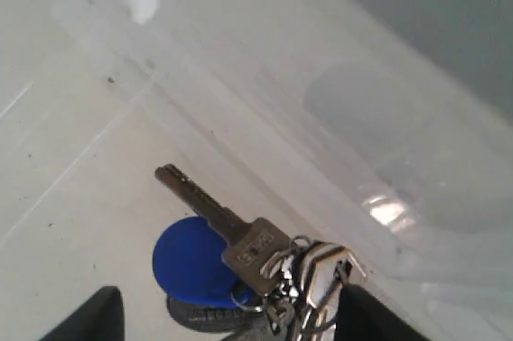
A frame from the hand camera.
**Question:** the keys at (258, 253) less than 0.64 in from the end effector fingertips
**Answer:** No

